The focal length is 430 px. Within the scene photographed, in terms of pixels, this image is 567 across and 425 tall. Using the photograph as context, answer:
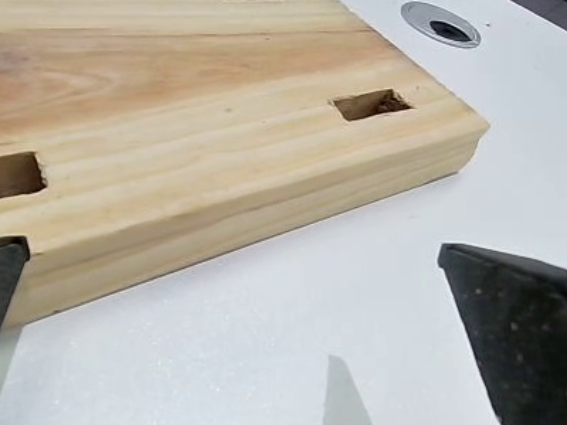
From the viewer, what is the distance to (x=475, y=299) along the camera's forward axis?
0.290ft

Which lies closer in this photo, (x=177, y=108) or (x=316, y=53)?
(x=177, y=108)

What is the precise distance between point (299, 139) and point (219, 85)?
0.04 m

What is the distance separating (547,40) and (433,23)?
4.23 inches

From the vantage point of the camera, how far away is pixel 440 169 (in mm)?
191

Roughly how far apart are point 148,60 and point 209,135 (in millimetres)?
42

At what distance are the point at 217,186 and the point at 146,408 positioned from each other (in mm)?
61

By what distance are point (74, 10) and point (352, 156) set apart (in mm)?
117

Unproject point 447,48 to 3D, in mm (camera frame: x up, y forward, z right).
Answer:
(106, 295, 105)

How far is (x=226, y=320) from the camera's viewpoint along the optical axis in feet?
0.40

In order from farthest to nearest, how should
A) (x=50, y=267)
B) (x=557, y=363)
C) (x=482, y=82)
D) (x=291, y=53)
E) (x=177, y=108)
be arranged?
(x=482, y=82) > (x=291, y=53) > (x=177, y=108) > (x=50, y=267) > (x=557, y=363)

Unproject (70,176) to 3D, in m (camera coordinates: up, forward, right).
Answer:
(0.010, 0.110, -0.057)

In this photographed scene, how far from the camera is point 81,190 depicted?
108mm

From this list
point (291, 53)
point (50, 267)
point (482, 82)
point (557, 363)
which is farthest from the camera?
point (482, 82)

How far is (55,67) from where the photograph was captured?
5.27 inches

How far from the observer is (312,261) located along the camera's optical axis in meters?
0.15

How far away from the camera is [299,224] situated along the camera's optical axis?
153mm

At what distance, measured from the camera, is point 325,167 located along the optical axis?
0.14 m

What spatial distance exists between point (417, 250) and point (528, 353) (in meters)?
0.09

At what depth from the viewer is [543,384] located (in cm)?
7.2

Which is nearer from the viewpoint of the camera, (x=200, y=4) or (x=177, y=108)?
(x=177, y=108)

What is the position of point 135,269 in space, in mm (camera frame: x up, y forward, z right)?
(-17, 119, -43)

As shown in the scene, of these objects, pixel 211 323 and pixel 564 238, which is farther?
pixel 564 238
